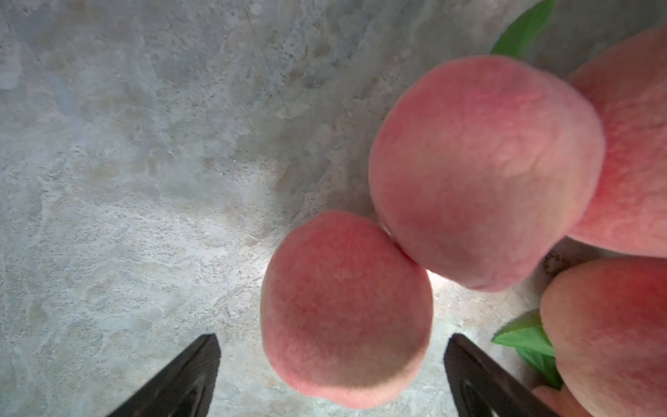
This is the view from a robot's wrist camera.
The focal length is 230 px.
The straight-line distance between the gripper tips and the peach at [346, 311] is 2.2 cm.
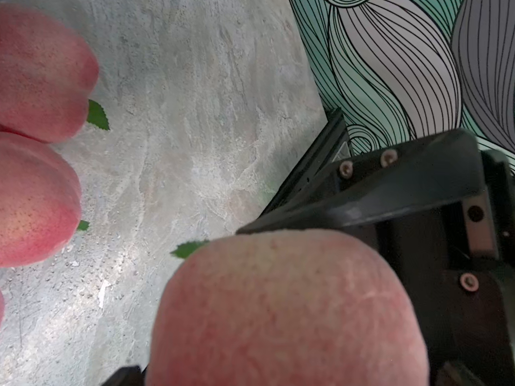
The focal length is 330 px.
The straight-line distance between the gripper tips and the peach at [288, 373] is 3.2 cm.
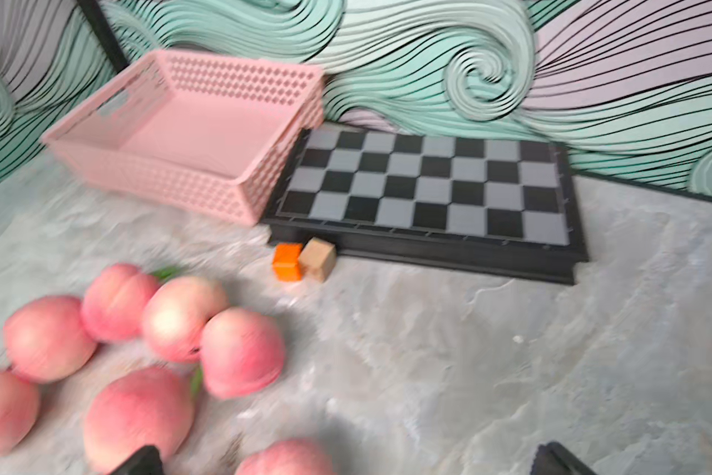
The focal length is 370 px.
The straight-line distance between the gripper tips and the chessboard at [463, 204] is 37.5 cm.
